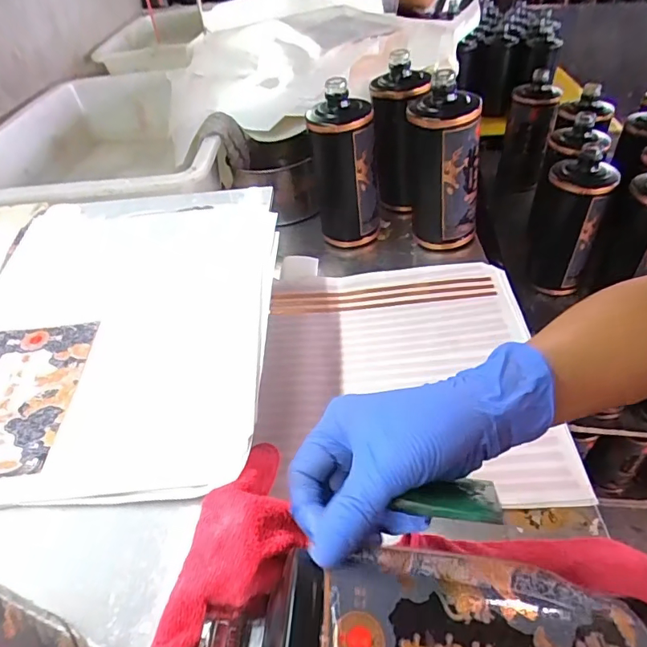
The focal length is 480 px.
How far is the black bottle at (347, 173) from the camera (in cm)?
61.1
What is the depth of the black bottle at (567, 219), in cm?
64.8
